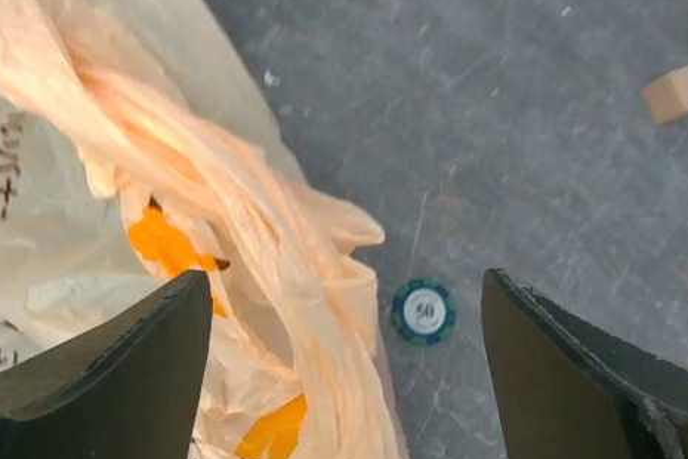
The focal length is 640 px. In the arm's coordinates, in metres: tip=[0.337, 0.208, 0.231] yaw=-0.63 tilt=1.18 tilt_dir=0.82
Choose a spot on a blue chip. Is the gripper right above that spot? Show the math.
Blue chip: at (422, 310)
Where the gripper would land: (315, 300)
Gap right in the picture ≈ 0.105 m
Gap up in the picture ≈ 0.022 m
Picture right, in the arm's axes = (cos(yaw), sin(yaw)) = (cos(-0.63), sin(-0.63)) = (0.808, -0.589)
Picture up, in the arm's axes = (-sin(yaw), cos(yaw)) = (0.589, 0.808)
Move = gap right × picture right + gap up × picture up = 0.105 × (0.808, -0.589) + 0.022 × (0.589, 0.808) = (0.098, -0.044) m
Target = tip + move = (0.337, 0.208) + (0.098, -0.044) = (0.435, 0.164) m
Length of the move = √(0.098² + (-0.044)²) = 0.107 m
Lined up (within 0.02 m)? 0.107 ≥ 0.02, so no
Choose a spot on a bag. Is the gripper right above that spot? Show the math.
Bag: at (104, 175)
Where the gripper would land: (315, 300)
Gap right in the picture ≈ -0.066 m
Gap up in the picture ≈ 0.050 m
Picture right, in the arm's axes = (cos(yaw), sin(yaw)) = (cos(-0.63), sin(-0.63)) = (0.808, -0.589)
Picture up, in the arm's axes = (-sin(yaw), cos(yaw)) = (0.589, 0.808)
Move = gap right × picture right + gap up × picture up = -0.066 × (0.808, -0.589) + 0.050 × (0.589, 0.808) = (-0.024, 0.079) m
Target = tip + move = (0.337, 0.208) + (-0.024, 0.079) = (0.313, 0.287) m
Length of the move = √((-0.024)² + 0.079²) = 0.083 m
Lined up (within 0.02 m)? 0.083 ≥ 0.02, so no
